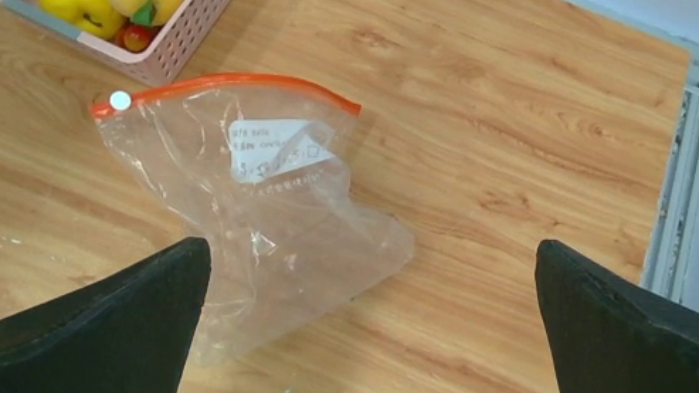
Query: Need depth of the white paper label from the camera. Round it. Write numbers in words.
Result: Forty-six centimetres
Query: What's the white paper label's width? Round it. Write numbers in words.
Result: Five centimetres
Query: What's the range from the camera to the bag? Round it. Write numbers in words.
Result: Forty-five centimetres
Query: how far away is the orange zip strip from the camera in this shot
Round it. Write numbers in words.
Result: Forty-five centimetres
